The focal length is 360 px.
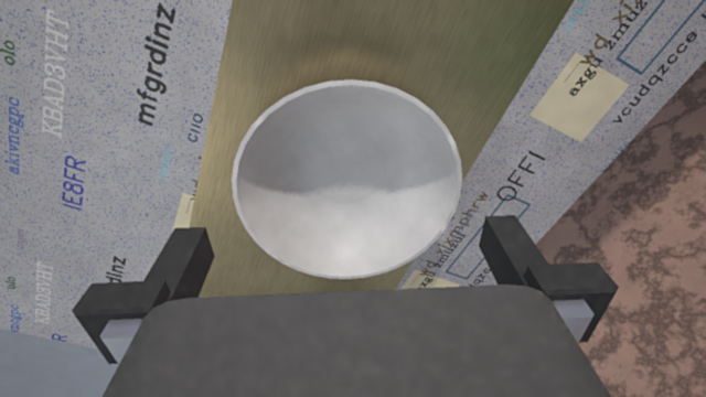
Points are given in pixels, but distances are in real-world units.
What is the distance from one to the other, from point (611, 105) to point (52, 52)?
0.388 meters

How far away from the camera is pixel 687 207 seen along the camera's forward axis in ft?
1.678

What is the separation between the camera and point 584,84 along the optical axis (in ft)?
0.850

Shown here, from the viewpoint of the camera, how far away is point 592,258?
61.6cm

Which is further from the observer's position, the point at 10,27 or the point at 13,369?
the point at 13,369

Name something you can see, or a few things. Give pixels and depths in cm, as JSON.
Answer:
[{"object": "bowl", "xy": [346, 179], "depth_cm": 28.5}]

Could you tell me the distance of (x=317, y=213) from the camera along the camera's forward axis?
0.971 ft

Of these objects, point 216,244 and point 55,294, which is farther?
point 55,294

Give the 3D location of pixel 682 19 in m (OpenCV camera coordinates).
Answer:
(0.220, -0.120, 0.239)

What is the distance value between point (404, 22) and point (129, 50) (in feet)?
0.582

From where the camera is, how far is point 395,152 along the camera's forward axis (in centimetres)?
27.4

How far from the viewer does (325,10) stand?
0.736 ft

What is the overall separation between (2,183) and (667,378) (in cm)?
74.5

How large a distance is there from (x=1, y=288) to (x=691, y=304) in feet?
2.561

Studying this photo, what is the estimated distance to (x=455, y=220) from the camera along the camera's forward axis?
12.49 inches

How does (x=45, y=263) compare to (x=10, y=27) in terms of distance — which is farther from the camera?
(x=45, y=263)

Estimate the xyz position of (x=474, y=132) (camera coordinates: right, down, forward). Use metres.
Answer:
(0.093, -0.050, 0.274)

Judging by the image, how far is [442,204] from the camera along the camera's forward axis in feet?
0.867
